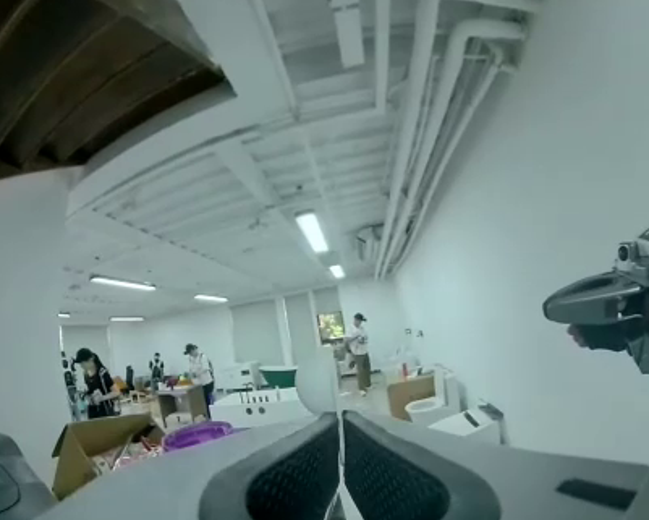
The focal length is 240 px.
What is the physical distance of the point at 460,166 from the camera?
185.6cm

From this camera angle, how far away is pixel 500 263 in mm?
1479

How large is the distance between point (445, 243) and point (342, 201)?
1260mm

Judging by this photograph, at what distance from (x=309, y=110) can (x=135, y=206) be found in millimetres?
1965

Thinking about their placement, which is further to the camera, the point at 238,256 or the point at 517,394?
the point at 238,256

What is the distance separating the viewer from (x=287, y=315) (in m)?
5.737

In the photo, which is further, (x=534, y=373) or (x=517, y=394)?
(x=517, y=394)

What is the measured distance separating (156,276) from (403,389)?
4.408 m

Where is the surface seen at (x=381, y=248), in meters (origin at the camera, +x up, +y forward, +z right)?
(0.190, 3.859, 0.901)

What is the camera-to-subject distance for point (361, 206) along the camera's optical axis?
303.3cm

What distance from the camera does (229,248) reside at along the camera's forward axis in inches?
142.48

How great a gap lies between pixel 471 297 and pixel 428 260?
117.7 cm

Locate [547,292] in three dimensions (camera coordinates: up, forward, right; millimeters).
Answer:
(-137, 1018, 1185)

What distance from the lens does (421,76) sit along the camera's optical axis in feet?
3.395

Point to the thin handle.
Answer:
(340, 501)

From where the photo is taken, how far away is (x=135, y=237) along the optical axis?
99.81 inches

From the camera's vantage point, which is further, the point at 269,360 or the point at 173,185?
the point at 269,360

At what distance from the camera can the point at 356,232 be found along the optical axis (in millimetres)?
3828
